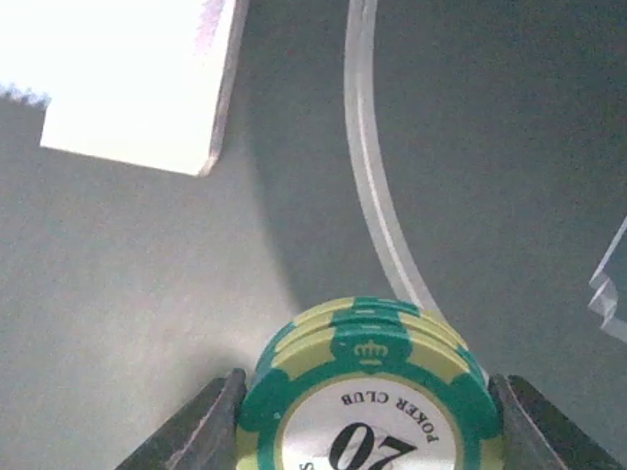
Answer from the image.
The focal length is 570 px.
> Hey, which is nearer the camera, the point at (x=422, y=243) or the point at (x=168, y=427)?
the point at (x=168, y=427)
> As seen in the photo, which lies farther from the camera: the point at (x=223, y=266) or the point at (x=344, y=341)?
the point at (x=223, y=266)
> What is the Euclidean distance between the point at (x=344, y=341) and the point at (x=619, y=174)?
192 mm
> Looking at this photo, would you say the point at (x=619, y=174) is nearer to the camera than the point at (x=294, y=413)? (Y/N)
N
